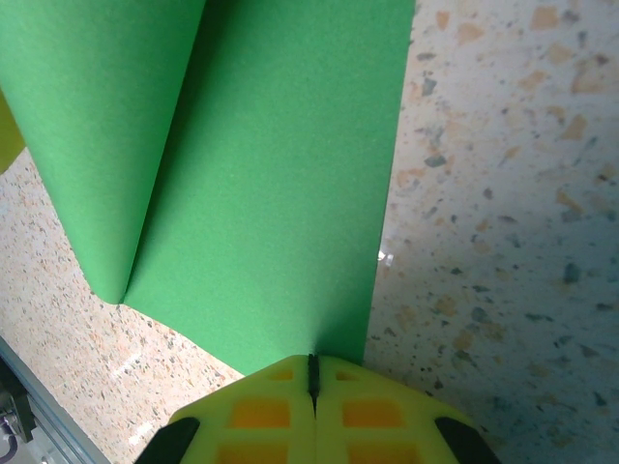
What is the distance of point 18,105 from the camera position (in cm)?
7.2

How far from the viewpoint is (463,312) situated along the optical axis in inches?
2.65

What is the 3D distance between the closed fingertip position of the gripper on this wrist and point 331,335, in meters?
0.013

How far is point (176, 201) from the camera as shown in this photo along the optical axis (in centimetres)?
10.8

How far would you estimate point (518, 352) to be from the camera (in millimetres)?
63

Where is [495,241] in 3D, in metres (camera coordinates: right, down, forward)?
(0.030, 0.001, 0.060)

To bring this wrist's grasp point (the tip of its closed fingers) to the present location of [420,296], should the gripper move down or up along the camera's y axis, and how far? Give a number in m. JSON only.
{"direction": "up", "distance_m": 0.023}

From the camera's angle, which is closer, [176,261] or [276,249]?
[276,249]

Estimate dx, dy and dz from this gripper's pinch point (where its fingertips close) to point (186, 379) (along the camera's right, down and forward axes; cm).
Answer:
(-4.8, 1.9, 4.6)

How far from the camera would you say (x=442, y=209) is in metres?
0.064

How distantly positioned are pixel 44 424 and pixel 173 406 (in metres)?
0.262

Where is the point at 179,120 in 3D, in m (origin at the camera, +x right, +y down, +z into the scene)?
(-0.033, -0.029, 0.096)

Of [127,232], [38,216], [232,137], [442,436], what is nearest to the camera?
[442,436]

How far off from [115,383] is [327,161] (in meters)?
0.174

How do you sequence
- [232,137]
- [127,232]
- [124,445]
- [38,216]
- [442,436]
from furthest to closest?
1. [124,445]
2. [38,216]
3. [127,232]
4. [232,137]
5. [442,436]

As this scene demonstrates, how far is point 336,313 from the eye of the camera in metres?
0.086

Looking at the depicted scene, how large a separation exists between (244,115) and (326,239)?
0.033 m

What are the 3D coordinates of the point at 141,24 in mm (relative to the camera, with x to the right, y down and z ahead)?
(-27, -34, 61)

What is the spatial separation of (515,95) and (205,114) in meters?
0.066

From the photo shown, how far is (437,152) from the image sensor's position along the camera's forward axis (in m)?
0.062

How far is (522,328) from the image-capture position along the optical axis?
0.203 ft

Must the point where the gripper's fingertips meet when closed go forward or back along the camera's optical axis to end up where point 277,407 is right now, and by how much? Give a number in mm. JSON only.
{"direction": "back", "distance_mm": 23}

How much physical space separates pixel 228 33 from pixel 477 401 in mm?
88

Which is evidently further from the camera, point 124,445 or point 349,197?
point 124,445

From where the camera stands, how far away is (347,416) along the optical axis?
0.070 meters

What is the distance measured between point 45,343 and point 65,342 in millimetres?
40
